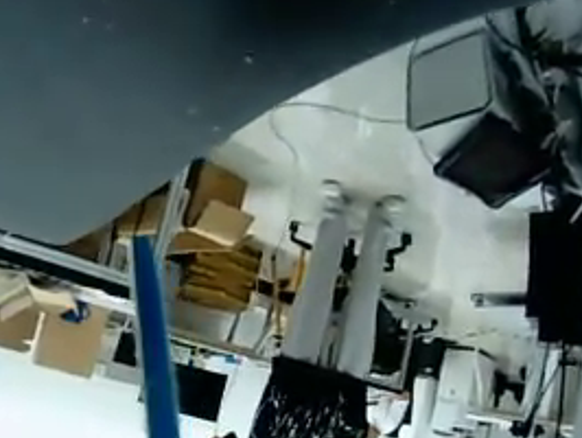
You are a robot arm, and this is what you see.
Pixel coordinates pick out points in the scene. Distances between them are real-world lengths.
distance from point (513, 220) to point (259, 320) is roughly 224.8 cm
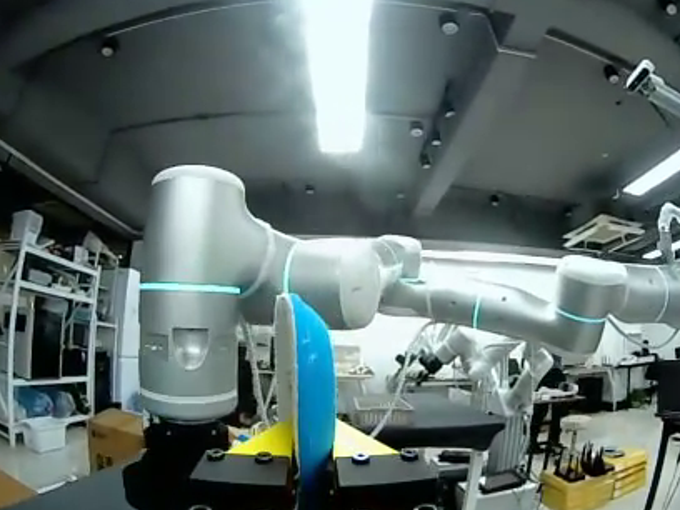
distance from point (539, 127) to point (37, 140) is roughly 519.3 cm
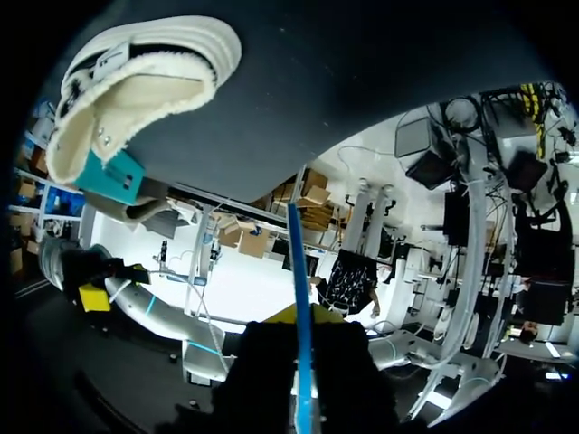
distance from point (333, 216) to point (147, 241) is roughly 338.0 cm
